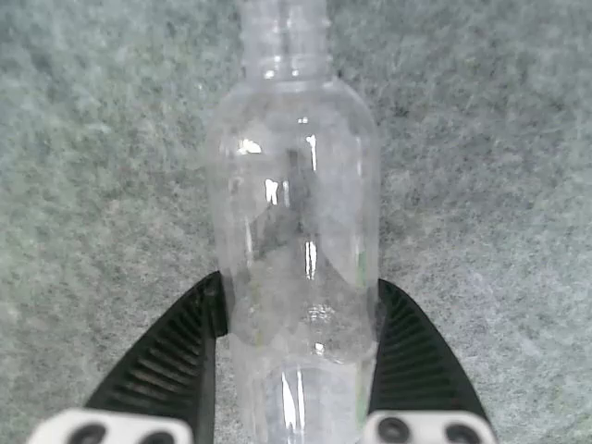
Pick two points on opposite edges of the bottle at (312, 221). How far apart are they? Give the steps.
Physical size ≈ 5.0 cm
Edge pixels: (214, 221), (377, 221)
Apparent size = 377 − 214 = 163 px
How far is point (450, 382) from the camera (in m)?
0.09
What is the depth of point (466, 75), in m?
0.12
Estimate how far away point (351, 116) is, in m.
0.11
